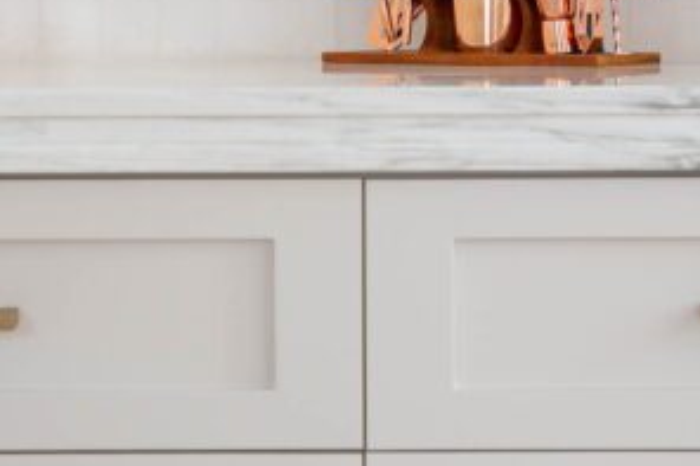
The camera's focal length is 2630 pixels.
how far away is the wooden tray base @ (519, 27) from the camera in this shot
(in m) 2.15
